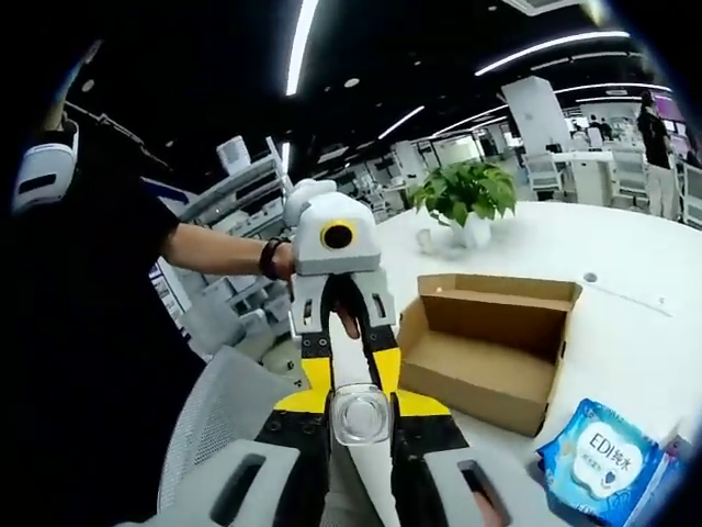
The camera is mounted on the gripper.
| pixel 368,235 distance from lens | 18.4 cm. |
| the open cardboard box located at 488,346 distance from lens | 36.1 cm. |
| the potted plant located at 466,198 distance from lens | 63.8 cm. |
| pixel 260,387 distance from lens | 32.2 cm. |
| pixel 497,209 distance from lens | 64.9 cm. |
